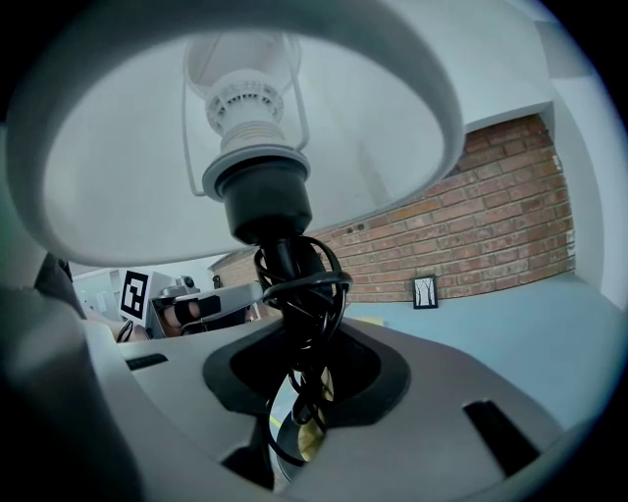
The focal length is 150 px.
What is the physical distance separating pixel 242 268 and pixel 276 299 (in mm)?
2253

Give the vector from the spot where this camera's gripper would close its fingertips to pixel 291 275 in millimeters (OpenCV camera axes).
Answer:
(-7, -36, -16)

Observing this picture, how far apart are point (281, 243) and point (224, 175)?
0.056 meters

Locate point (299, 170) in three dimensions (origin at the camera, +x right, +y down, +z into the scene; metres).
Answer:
(-0.010, -0.052, 0.093)

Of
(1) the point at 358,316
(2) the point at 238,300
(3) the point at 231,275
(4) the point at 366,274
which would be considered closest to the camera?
(2) the point at 238,300

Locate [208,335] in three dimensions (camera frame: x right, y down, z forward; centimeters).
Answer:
(-5.8, 4.9, 6.4)

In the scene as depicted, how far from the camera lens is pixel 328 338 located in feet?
0.280

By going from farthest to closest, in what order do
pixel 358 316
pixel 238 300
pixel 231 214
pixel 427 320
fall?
1. pixel 358 316
2. pixel 427 320
3. pixel 238 300
4. pixel 231 214

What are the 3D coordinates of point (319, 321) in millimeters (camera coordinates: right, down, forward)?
(3, 47, 89)

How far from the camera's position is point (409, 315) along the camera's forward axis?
56.8 cm

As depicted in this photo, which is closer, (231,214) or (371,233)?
(231,214)

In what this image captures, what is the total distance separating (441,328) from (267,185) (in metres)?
0.684

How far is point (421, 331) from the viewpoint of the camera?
1.463ft

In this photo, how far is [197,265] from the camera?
345.1cm

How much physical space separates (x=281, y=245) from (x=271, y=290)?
28 millimetres

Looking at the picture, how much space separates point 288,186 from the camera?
0.278ft

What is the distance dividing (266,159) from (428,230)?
730mm

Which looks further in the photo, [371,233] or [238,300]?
[371,233]

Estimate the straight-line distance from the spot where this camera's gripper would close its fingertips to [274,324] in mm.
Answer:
27

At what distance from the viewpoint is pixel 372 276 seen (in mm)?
790

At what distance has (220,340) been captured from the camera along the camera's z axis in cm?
6.1

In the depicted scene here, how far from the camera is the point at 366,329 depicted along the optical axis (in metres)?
0.082

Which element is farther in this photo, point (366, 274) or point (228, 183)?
point (366, 274)

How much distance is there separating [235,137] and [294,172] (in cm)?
4.9

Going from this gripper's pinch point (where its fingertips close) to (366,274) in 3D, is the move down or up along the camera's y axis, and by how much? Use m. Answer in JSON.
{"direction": "down", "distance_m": 0.097}

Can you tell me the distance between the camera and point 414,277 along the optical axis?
2.073 feet

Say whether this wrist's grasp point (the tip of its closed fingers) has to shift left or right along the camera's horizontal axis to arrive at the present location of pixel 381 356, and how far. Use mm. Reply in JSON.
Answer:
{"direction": "right", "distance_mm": 37}
